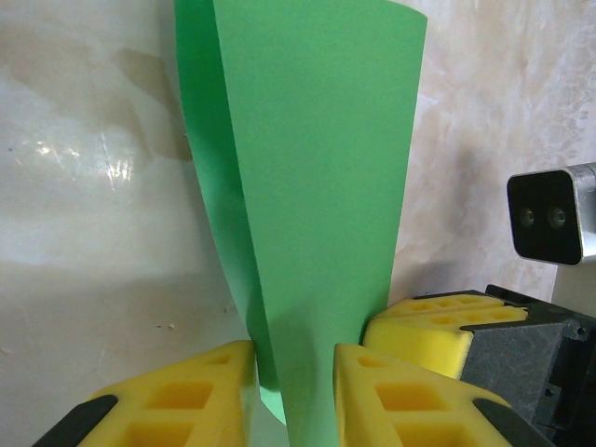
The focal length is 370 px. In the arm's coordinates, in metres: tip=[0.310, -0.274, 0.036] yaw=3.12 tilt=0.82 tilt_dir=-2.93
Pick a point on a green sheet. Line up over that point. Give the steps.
Green sheet: pixel (303, 202)
Going straight down, the gripper lands at: (277, 349)
Gap right in the image ~ 0.008 m
Gap up in the image ~ 0.039 m
Image right, in the arm's axes = (cos(yaw), sin(yaw)) = (cos(3.12), sin(3.12)) = (-1.000, 0.022)
Image up, in the arm's axes = (-sin(yaw), cos(yaw)) = (-0.022, -1.000)
Move = gap right * image right + gap up * image up = 0.008 * (-1.000, 0.022) + 0.039 * (-0.022, -1.000) = (-0.009, -0.039) m
Goal = tip + move = (0.310, -0.274) + (-0.009, -0.039) = (0.301, -0.313) m
Length of the move = sqrt((-0.009)**2 + (-0.039)**2) = 0.040 m
Lined up to begin with (within 0.02 m)? 0.040 >= 0.02, so no
